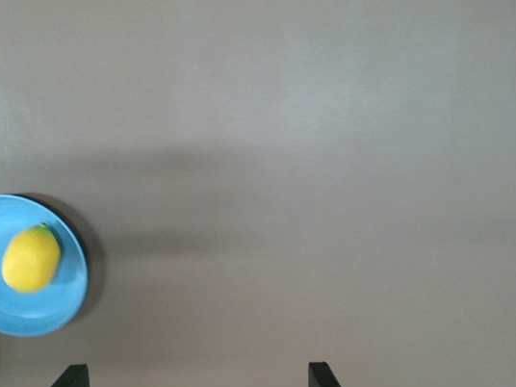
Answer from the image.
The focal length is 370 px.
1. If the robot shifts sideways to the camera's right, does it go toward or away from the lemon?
away from
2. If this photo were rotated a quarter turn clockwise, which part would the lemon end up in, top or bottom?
top
